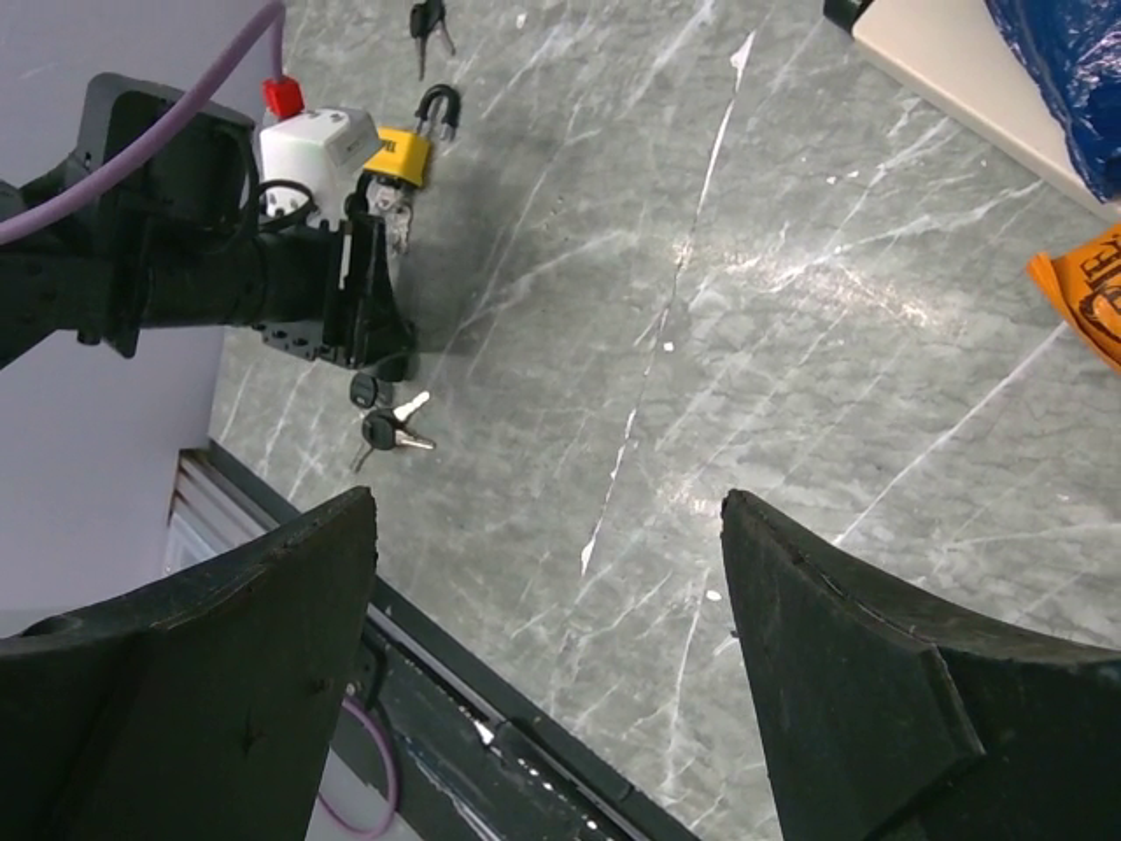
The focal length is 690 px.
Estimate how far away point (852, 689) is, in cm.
7.9
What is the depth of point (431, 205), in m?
0.524
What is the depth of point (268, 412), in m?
0.669
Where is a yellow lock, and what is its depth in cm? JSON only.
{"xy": [403, 156], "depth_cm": 50.8}
